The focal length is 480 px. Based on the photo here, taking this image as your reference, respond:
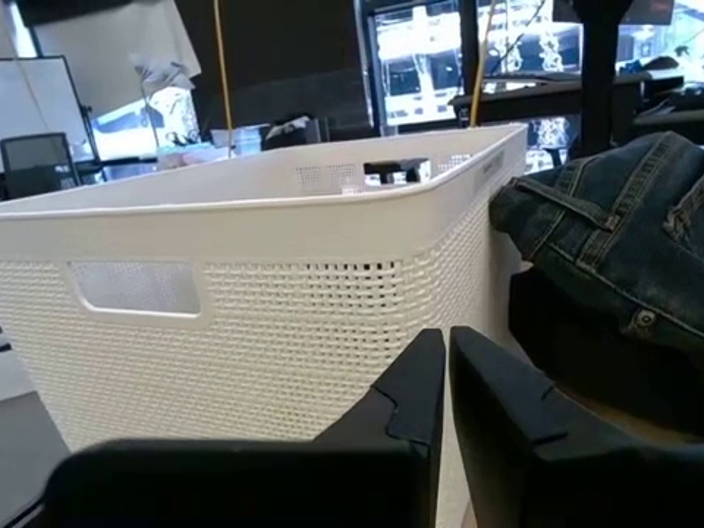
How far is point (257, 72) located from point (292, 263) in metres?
3.872

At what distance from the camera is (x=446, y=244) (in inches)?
7.72

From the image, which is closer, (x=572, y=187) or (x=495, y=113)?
(x=572, y=187)

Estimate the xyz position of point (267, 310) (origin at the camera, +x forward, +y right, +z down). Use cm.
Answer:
(21.3, -3.6, 2.0)

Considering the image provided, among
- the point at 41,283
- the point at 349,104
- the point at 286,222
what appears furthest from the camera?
the point at 349,104

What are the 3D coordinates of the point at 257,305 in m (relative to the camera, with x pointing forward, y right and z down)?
(0.214, -0.041, 0.018)

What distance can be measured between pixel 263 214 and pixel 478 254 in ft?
0.418

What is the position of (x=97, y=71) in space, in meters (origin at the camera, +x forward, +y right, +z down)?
(4.297, -2.189, -1.669)

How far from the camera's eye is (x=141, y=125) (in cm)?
428.0

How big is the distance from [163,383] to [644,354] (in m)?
0.316

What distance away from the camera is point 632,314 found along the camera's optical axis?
0.251 metres

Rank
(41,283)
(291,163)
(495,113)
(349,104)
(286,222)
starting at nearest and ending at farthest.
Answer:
1. (286,222)
2. (41,283)
3. (291,163)
4. (495,113)
5. (349,104)

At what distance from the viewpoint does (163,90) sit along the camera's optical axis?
409.6cm

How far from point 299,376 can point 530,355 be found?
0.270 m

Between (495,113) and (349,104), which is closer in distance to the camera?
(495,113)

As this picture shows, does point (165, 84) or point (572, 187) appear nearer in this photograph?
point (572, 187)

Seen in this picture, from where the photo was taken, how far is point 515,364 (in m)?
0.080

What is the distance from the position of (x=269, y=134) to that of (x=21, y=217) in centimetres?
335.5

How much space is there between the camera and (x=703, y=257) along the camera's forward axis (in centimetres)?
25.5

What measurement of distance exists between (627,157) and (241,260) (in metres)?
0.241

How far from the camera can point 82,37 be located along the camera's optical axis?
427.0 cm

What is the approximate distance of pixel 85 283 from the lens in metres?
0.292

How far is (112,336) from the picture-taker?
26.6 centimetres
